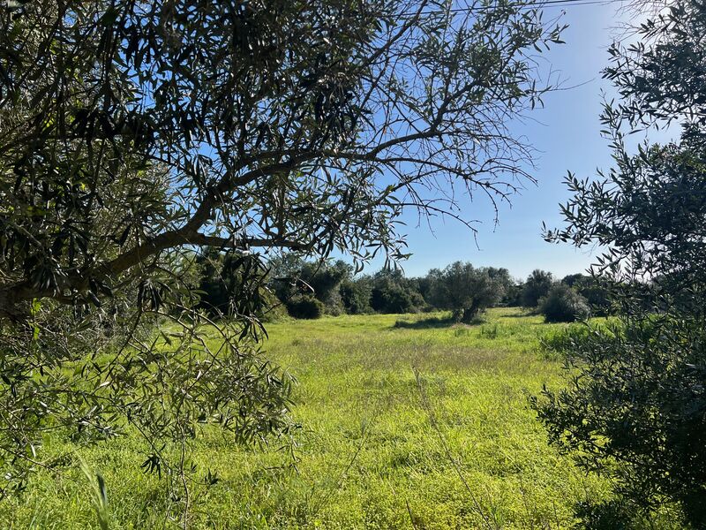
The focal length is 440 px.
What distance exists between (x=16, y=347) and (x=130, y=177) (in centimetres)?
113

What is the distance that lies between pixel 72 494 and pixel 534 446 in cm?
561

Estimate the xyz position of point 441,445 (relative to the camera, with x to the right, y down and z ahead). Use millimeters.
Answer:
(1246, 2535, 6238)

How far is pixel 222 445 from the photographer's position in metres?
6.38

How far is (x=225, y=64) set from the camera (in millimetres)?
1914

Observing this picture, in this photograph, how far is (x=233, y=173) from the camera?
1.82 meters

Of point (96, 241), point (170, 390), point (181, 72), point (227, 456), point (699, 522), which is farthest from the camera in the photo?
point (227, 456)

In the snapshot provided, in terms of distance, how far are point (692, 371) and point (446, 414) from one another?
5692 millimetres

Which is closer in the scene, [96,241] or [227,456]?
[96,241]

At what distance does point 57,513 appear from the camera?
163 inches

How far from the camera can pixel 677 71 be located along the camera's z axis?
8.61 ft

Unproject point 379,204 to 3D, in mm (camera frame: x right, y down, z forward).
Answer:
(116, -268, 1972)

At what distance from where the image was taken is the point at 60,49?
1.95 metres

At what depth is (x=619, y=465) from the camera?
11.6 feet

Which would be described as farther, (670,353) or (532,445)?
(532,445)

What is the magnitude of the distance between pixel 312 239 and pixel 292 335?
21235 millimetres

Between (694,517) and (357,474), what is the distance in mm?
3398

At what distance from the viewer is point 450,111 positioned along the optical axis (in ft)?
7.12

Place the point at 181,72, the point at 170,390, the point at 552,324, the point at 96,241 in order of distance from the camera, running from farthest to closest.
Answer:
the point at 552,324 > the point at 170,390 > the point at 96,241 > the point at 181,72

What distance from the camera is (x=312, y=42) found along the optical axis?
1887 millimetres

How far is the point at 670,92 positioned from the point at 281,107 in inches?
94.7

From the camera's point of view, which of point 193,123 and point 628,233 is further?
point 628,233

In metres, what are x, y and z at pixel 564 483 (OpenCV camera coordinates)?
(2.36, 2.44, 4.96)
